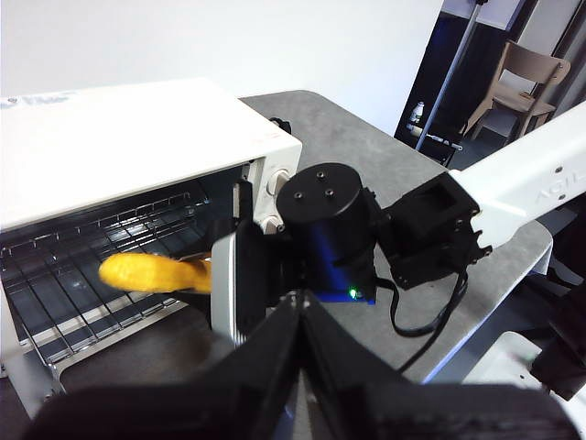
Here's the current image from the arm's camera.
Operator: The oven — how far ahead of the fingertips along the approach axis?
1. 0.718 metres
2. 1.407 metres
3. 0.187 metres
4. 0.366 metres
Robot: 4
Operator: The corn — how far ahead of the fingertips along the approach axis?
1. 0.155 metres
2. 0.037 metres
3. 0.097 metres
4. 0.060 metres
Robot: 1
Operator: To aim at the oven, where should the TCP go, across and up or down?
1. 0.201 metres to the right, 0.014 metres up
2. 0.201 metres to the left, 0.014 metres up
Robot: 2
